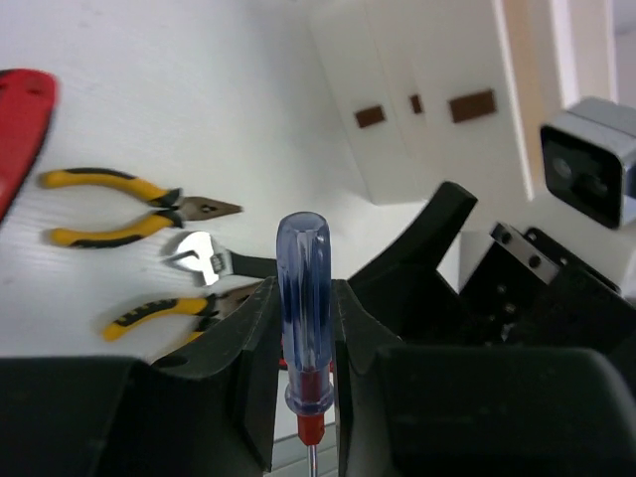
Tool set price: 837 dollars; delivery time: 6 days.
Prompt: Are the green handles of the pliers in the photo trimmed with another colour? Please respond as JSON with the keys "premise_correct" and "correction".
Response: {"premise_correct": false, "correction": "The handles of the pliers are not green; they are yellow and black."}

Prompt: Estimate how far from the lens the black-handled wrench @ [209, 260] is.
Response: 33.9 cm

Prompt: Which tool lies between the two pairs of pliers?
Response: An adjustable wrench.

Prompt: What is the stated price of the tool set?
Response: The stated price of the tool set is 837 dollars.

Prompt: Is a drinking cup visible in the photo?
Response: No, there is no drinking cup visible in the photo.

